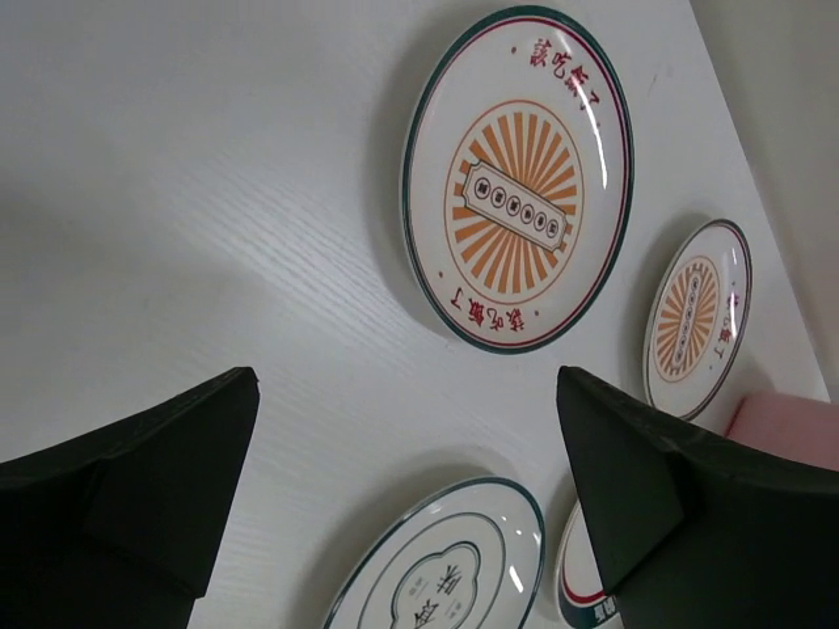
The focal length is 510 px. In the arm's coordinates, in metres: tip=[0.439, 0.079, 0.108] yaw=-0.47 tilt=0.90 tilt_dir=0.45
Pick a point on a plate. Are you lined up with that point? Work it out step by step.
Plate: at (459, 564)
Where the gripper would land if lowered straight down: (280, 322)
Error right in the picture ≈ 0.109 m
Error up in the picture ≈ -0.175 m
Picture right, in the arm's axes = (cos(yaw), sin(yaw)) = (cos(-0.47), sin(-0.47)) = (0.892, -0.453)
Picture up, in the arm's axes = (-sin(yaw), cos(yaw)) = (0.453, 0.892)
Move = error right × picture right + error up × picture up = 0.109 × (0.892, -0.453) + (-0.175) × (0.453, 0.892) = (0.018, -0.205) m
Target = tip + move = (0.439, 0.079) + (0.018, -0.205) = (0.457, -0.126) m
Length of the move = √(0.018² + (-0.205)²) = 0.206 m
Lined up (within 0.02 m)? 0.206 ≥ 0.02, so no
